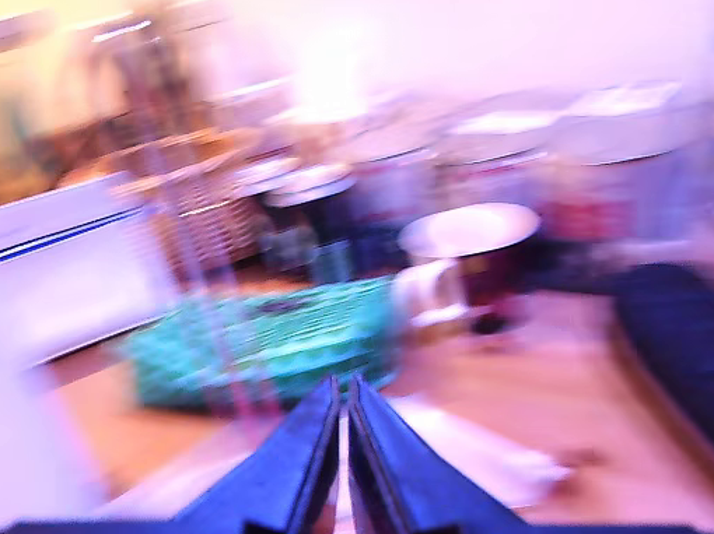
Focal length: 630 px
* **point (273, 406) observed depth (metres):** 0.457
* **farther of point (104, 439) and point (7, 318):** point (7, 318)
* **camera range to point (178, 492) (metres):** 0.407
* **viewer distance to point (465, 386) (metres):** 0.451
* **Distance (point (104, 439), point (7, 318)) (metres):** 0.176
* **distance from point (700, 18) to point (301, 44) (metres):** 0.435
* **line length point (178, 492) to point (465, 386) (metres):** 0.206
